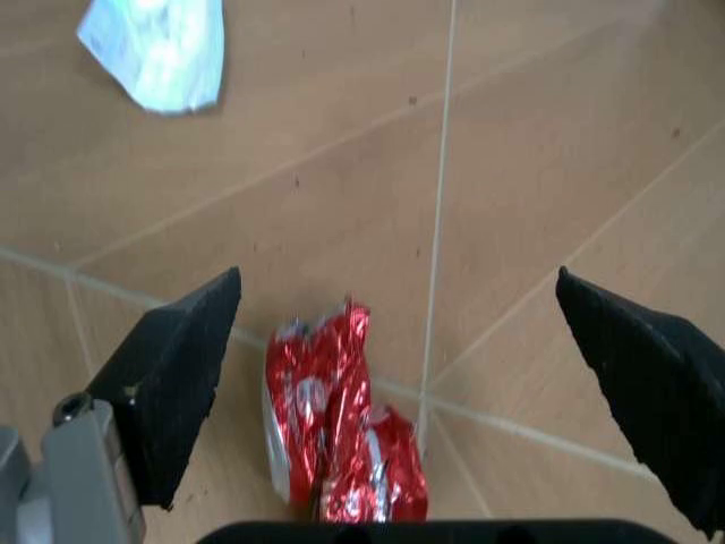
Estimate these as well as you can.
> Which of these two is further from the camera: the point at x=412, y=104, the red foil packet located at x=340, y=425?
That's the point at x=412, y=104.
> If you stretched a string from the red foil packet located at x=340, y=425 straight to the point at x=667, y=119, how long would it be, in metres?
About 0.405m.
> distance from the point at x=180, y=414 to the point at x=148, y=25, in metres?
About 0.267m, straight-line.
> How far from the camera would you say the point at x=148, y=25 is, in metres?
0.263m, roughly.
> Tell me if the point at x=667, y=119 is farther away than the point at x=49, y=220. True or false?
true
> From where this photo was taken, how far away is the point at x=180, y=414, in metres?
The camera is 0.082m from the point at x=180, y=414.
> Please tell me whether the point at x=612, y=499 or the point at x=129, y=101 is farther from the camera.
That would be the point at x=129, y=101.
> Could you tell me how far apart the point at x=612, y=499 and the point at x=129, y=101 really are, in metres?
The distance is about 0.359m.
